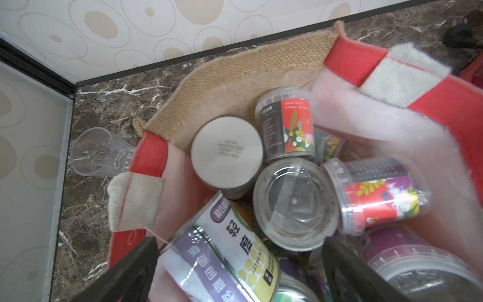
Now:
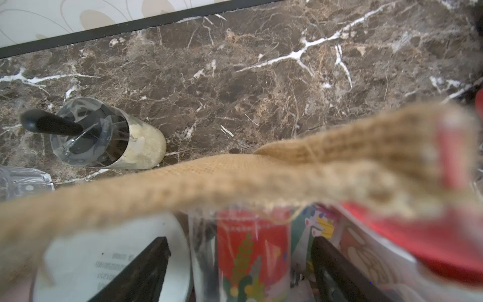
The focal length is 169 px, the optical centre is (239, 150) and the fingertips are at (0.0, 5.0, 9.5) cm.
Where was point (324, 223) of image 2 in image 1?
[333, 138]
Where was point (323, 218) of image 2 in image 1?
[333, 137]
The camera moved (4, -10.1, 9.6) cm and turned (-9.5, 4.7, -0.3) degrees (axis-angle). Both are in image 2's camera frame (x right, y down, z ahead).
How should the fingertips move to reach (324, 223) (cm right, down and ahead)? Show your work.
Same point in image 1: (333, 138)
Lens distortion: small
Without the rotation = (333, 138) rotated by (9.5, -4.7, 0.3) degrees = (318, 111)
Shift in y = 111 - 223 = -112 px
Pixels from centre = 111 - 150 = -39 px
Depth = (focal length * move down - pixels from centre * move ahead) / shift = (169 * (-10.1) - (-39) * 9.6) / (-112) = (-1706.9 - (-374.4)) / (-112) = -1332.5 / (-112) = 11.9 cm
Right of the camera: about 6.0 cm
Down from the camera: about 4.8 cm
Offset = (right, down, depth) - fingertips = (6.0, 4.8, 11.9) - (0.0, 5.0, 9.5) = (6.0, -0.2, 2.4) cm
Would the fingertips close on that exact spot? no
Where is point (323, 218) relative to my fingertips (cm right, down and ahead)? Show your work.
Same point in image 1: (333, 137)
Lens distortion: small
Without the rotation = (333, 137) rotated by (9.5, -4.7, 0.3) degrees = (318, 110)
Shift in y = 110 - 218 = -108 px
Pixels from centre = 110 - 150 = -40 px
Depth = (focal length * move down - pixels from centre * move ahead) / shift = (169 * (-10.1) - (-40) * 9.6) / (-108) = (-1706.9 - (-384)) / (-108) = -1322.9 / (-108) = 12.2 cm
Right of the camera: about 6.1 cm
Down from the camera: about 4.6 cm
Offset = (right, down, depth) - fingertips = (6.1, 4.6, 12.2) - (0.0, 5.0, 9.5) = (6.1, -0.4, 2.7) cm
Would the fingertips close on that exact spot? no
